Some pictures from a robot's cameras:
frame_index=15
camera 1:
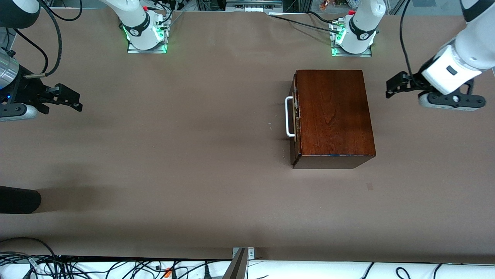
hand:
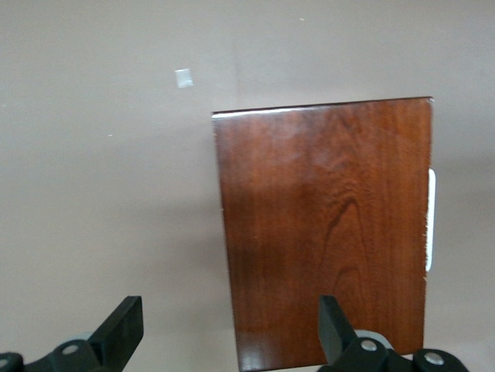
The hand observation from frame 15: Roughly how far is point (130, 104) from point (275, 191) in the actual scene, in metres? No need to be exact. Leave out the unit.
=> 0.33
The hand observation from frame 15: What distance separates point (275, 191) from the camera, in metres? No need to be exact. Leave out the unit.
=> 0.36
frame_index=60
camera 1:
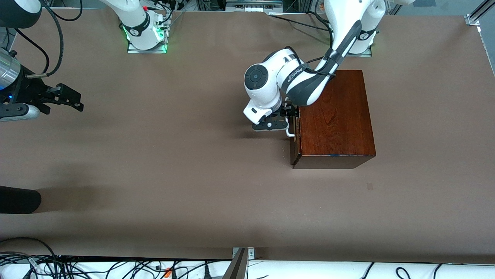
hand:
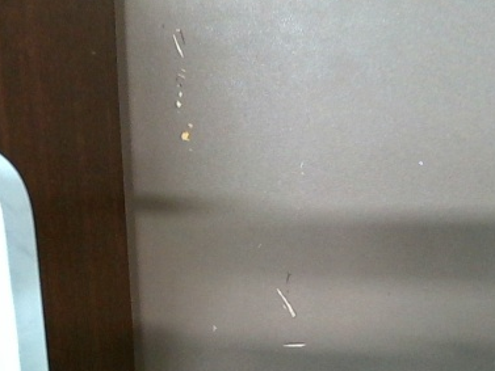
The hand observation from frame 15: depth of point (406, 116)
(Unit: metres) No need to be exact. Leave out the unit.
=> 0.35
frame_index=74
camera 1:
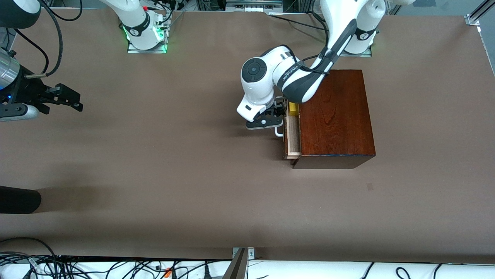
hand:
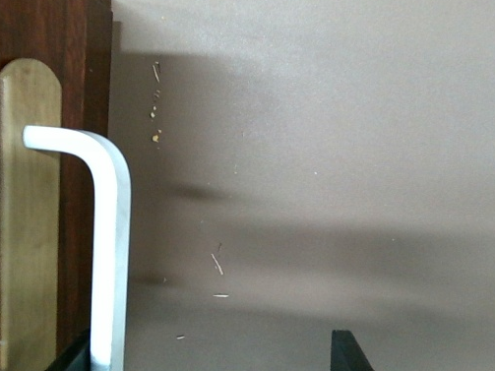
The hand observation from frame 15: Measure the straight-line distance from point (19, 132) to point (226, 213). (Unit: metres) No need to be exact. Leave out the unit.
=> 0.44
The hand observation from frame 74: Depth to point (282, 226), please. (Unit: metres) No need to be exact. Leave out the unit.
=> 0.27
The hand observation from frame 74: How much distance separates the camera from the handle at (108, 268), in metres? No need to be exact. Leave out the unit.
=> 0.13
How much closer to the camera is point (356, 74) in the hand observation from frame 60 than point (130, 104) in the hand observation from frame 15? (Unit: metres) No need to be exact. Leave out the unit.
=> 0.29
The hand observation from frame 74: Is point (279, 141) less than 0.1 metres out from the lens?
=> no
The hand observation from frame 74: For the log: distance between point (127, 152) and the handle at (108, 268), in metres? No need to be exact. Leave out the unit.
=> 0.16
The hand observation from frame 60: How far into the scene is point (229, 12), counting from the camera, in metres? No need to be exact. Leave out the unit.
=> 0.25
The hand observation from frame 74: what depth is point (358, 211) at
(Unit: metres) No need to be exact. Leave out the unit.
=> 0.26
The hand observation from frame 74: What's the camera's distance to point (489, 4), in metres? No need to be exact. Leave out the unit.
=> 0.24
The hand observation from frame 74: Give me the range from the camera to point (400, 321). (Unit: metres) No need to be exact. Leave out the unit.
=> 0.26
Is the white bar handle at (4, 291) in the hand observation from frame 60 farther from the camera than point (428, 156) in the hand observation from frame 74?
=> no
